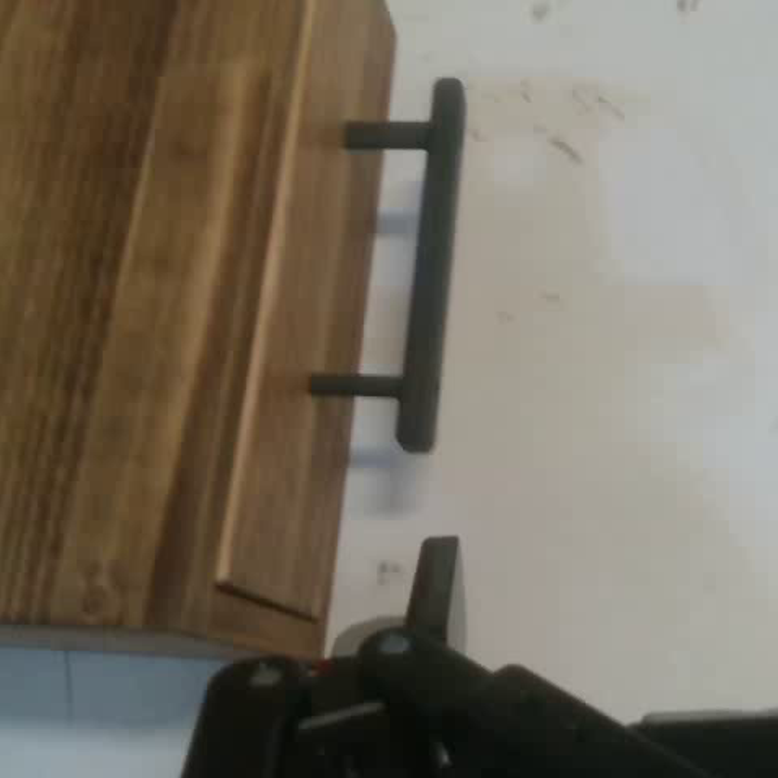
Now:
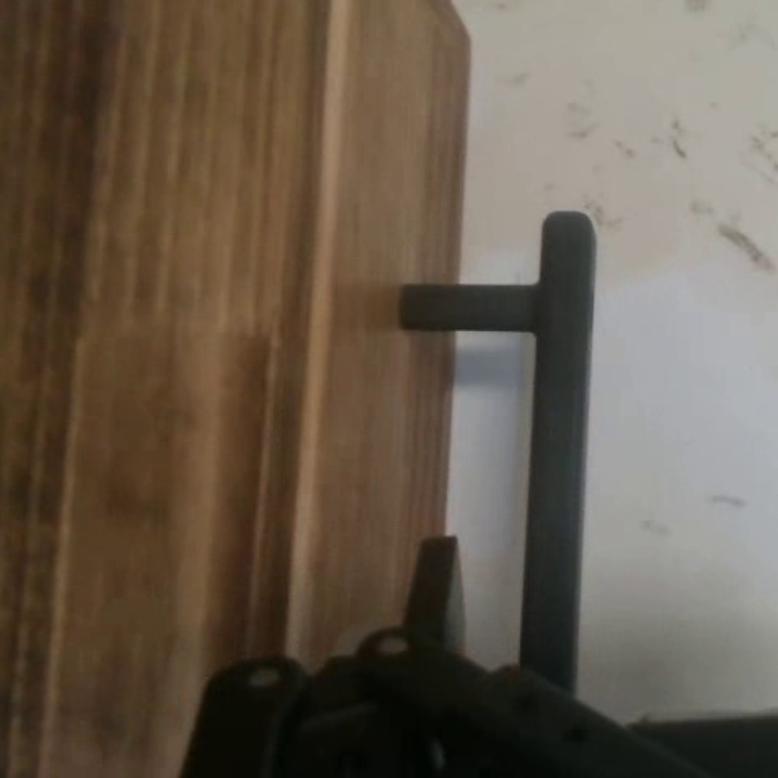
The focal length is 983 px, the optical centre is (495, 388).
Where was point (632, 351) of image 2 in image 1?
[492, 211]
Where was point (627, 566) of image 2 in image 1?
[484, 339]
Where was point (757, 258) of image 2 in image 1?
[573, 157]
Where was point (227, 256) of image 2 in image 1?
[252, 35]
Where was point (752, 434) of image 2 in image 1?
[567, 257]
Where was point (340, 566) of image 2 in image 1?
[299, 230]
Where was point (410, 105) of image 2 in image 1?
[357, 26]
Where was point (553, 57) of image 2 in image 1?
[450, 46]
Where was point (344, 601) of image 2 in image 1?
[300, 255]
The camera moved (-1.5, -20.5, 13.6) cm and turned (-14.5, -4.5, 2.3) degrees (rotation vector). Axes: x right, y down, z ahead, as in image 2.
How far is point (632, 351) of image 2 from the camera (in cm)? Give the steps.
Match in image 1: (492, 211)
Lens distortion: small
Corrected for the turn = (492, 211) rotated by (14.5, 4.5, -2.3) degrees = (560, -67)
Disparity in y = -67 - 351 = -418 px
Pixels from centre = -67 - 388 = -455 px
Depth = (focal length · move down - pixels from centre · move ahead) / disparity = (983 · (-20.5) - (-455) · 13.6) / (-418) = (-20151.5 - (-6188)) / (-418) = -13963.5 / (-418) = 33.4 cm
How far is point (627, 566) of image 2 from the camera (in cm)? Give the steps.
Match in image 1: (484, 339)
Lens distortion: small
Corrected for the turn = (484, 339) rotated by (14.5, 4.5, -2.3) degrees = (556, 79)
Disparity in y = 79 - 566 = -487 px
Pixels from centre = 79 - 388 = -309 px
Depth = (focal length · move down - pixels from centre · move ahead) / disparity = (983 · (-20.5) - (-309) · 13.6) / (-487) = (-20151.5 - (-4202.4)) / (-487) = -15949.1 / (-487) = 32.7 cm
